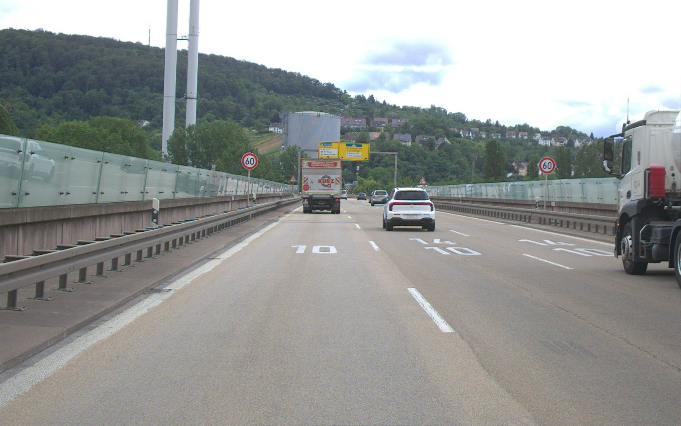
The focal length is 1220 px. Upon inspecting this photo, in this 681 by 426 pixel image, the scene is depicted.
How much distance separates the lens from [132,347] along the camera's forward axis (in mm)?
11718

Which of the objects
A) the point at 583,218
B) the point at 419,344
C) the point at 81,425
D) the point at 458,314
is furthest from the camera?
the point at 583,218

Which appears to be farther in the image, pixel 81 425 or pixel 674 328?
pixel 674 328

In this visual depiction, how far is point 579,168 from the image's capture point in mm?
54143

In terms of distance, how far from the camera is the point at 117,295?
16528mm

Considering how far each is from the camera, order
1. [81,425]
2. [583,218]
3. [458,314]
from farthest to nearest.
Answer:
1. [583,218]
2. [458,314]
3. [81,425]

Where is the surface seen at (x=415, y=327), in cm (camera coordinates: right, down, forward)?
(88, 134, 1379)

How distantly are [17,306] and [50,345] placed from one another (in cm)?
293

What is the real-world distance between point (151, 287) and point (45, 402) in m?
9.24

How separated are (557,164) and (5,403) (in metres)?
47.6

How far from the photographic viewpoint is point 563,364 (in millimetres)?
10941

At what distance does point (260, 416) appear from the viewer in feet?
26.9

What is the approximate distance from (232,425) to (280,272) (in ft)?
49.2

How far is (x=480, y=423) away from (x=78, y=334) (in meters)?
5.63

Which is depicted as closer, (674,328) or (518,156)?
(674,328)

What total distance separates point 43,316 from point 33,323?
753 mm

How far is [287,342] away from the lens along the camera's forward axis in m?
12.4

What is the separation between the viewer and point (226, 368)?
412 inches

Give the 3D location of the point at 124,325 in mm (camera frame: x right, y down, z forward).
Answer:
(-2398, 1302, 13615)

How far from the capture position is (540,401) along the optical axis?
8920 millimetres

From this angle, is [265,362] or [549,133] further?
[549,133]

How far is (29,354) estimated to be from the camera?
34.6ft

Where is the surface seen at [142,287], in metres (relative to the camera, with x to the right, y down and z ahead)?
(-2.87, 1.14, 17.81)
